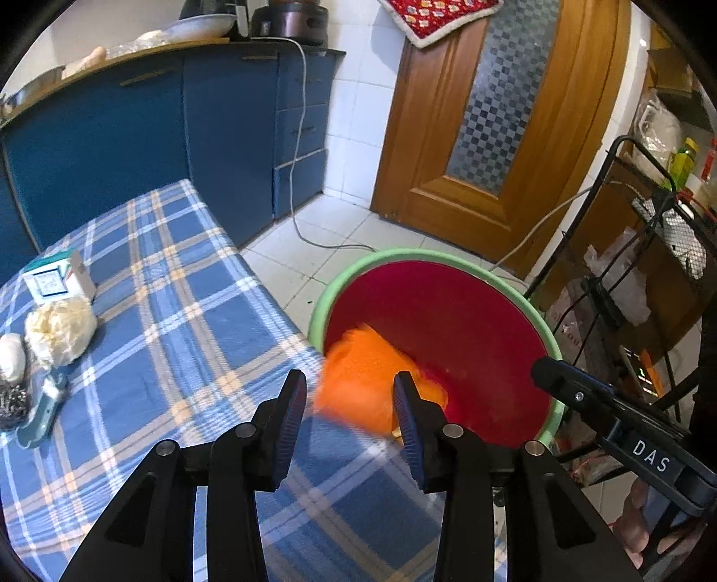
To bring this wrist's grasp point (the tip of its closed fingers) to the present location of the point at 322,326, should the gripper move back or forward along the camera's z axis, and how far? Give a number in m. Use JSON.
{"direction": "forward", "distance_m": 0.089}

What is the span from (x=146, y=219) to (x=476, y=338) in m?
0.44

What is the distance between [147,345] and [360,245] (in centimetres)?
106.1

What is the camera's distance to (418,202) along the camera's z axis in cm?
115.2

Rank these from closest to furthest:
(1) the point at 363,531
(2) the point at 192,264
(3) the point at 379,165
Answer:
(1) the point at 363,531, (2) the point at 192,264, (3) the point at 379,165

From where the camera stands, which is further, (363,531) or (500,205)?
(500,205)

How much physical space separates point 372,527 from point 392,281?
238 mm

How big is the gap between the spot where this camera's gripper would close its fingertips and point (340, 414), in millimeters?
27

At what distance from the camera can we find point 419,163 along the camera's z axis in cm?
102.5

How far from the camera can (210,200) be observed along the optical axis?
743 mm

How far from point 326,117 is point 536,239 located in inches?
43.77

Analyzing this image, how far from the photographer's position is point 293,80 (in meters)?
0.74

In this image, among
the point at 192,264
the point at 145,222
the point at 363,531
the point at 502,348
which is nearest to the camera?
the point at 363,531

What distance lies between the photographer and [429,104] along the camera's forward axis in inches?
32.52

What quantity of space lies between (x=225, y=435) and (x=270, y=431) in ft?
0.05

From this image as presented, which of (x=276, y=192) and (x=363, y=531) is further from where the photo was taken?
(x=276, y=192)

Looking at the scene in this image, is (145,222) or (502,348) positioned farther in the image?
(502,348)

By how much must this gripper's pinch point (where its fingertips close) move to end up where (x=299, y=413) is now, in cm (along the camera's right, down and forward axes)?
(-2.2, 1.0, -2.3)

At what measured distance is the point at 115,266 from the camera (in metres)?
0.20

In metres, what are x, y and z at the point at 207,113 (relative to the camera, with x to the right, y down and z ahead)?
(-0.395, -0.522, 0.541)

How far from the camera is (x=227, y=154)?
70.0 centimetres

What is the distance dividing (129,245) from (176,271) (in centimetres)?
9.3

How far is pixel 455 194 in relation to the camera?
41.72 inches

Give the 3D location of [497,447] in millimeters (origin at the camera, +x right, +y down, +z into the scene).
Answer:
(45, 45, 70)

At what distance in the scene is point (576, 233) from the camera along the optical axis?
1.355ft

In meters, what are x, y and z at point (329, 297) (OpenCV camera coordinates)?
(-0.020, -0.006, 0.234)

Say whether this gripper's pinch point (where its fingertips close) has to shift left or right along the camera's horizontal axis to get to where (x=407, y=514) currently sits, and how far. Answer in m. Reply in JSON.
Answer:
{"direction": "right", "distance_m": 0.030}
